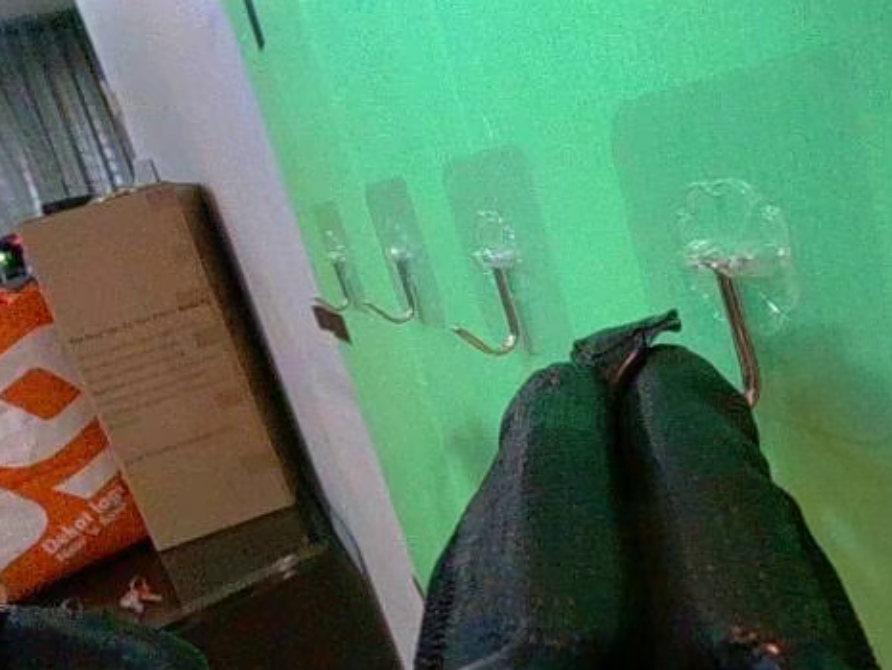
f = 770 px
1. Which way, right or left, should you tell someone standing behind the camera and facing the same way to turn so the cardboard box located at x=150, y=311 is straight ahead?
left
2. Mirror this picture across its vertical midline: is the cardboard box located at x=150, y=311 now left or right of centre?
right
